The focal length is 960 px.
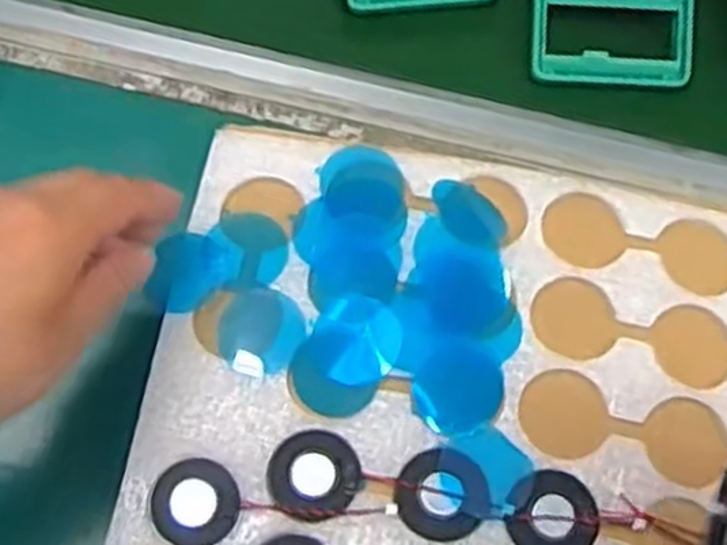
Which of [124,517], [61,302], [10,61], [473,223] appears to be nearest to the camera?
[61,302]

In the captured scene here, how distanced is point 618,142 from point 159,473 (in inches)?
11.52

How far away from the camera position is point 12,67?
47.8cm

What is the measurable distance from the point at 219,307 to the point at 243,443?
2.23 inches

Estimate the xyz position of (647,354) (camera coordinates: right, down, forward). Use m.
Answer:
(0.111, 0.032, 0.377)

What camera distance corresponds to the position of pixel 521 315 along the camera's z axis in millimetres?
379

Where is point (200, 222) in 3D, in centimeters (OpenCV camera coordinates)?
(-6.7, -2.0, 39.6)

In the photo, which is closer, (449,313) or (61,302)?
(61,302)

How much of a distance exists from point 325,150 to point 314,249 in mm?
48

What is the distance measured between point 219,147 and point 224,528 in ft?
0.53

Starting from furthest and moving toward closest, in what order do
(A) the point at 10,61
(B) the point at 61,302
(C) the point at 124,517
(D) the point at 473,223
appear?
(A) the point at 10,61 > (D) the point at 473,223 > (C) the point at 124,517 > (B) the point at 61,302

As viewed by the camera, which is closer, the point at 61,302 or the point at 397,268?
the point at 61,302

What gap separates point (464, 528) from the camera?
348mm

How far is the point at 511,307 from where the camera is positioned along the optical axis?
38.0 centimetres

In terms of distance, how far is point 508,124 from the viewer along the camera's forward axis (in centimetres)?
49.8

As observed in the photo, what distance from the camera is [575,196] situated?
0.40 meters

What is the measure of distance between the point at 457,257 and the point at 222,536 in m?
0.14

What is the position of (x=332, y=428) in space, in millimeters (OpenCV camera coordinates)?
(-12, 59, 360)

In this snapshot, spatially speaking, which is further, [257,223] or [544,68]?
[544,68]

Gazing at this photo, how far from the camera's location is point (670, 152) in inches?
19.69

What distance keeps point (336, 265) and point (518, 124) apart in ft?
0.54

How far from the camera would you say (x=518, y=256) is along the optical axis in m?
0.39

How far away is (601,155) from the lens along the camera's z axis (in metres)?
0.48
